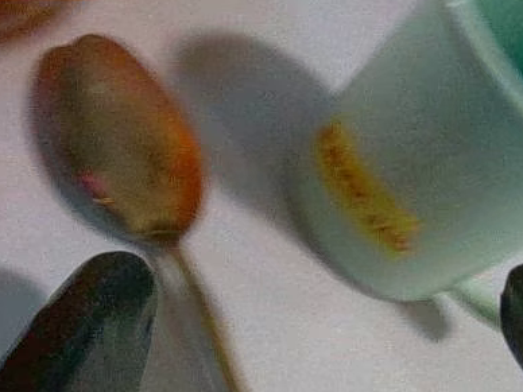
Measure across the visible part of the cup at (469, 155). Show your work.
True size ≈ 6.6 cm
Endpoints: (403, 22), (518, 252)
Size in pixels = √((518 − 403)² + (252 − 22)²) = 257 px
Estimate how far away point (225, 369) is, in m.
0.125
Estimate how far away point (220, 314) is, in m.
0.131
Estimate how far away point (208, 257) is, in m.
0.138
